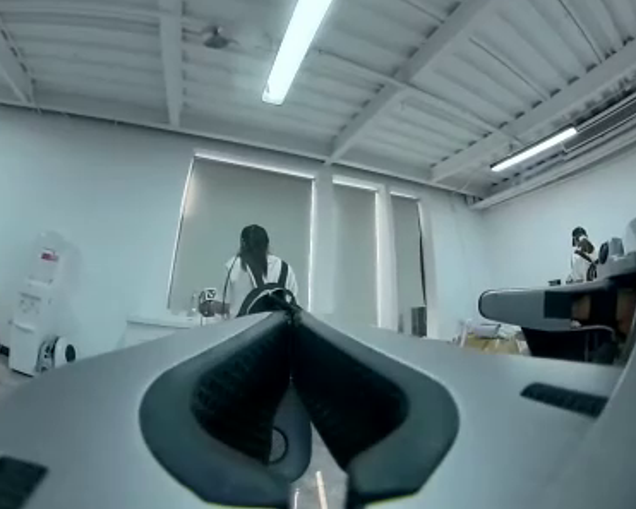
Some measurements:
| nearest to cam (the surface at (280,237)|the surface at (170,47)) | the surface at (170,47) |
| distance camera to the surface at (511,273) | 4.52 meters |
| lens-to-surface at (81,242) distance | 2.37 meters |
